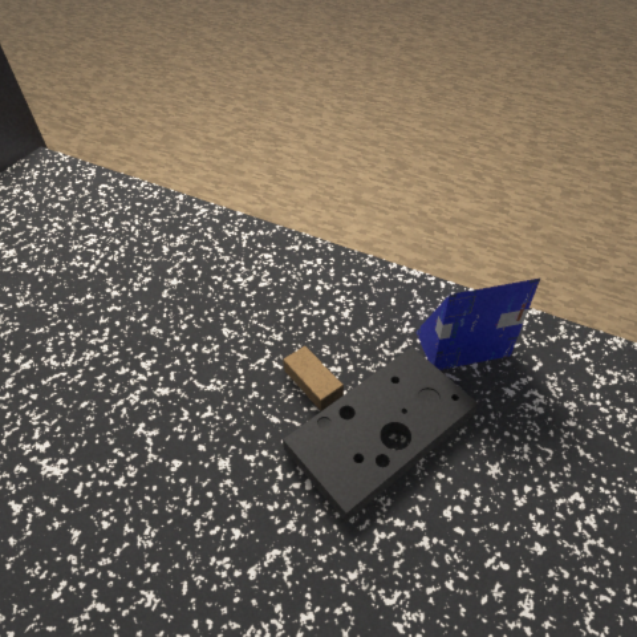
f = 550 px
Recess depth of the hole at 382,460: 1.1 cm
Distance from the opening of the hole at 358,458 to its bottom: 1.6 cm
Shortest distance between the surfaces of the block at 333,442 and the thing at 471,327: 0.7 cm
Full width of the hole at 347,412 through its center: 2.0 cm
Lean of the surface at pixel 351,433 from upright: 90 degrees
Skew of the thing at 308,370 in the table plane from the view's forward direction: 36 degrees
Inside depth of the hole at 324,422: 0.4 cm
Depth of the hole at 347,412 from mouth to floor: 1.4 cm
